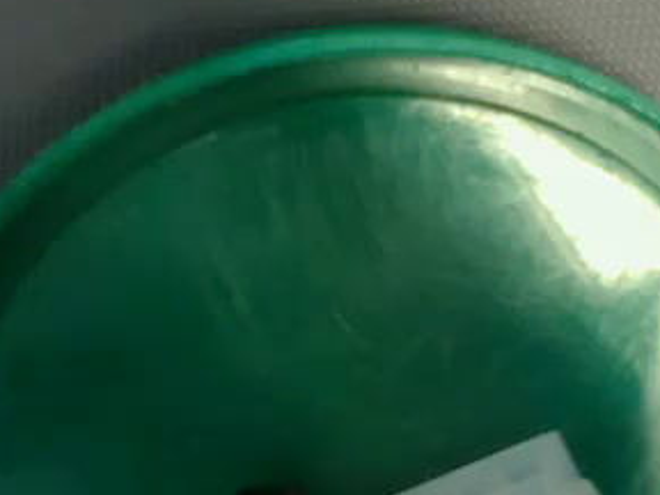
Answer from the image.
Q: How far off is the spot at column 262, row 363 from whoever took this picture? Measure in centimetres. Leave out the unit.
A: 12.4
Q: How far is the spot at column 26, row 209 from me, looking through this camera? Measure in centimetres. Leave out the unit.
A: 11.8
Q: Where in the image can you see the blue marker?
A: not visible
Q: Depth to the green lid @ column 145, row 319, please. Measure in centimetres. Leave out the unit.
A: 12.3
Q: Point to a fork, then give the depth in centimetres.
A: no fork in view
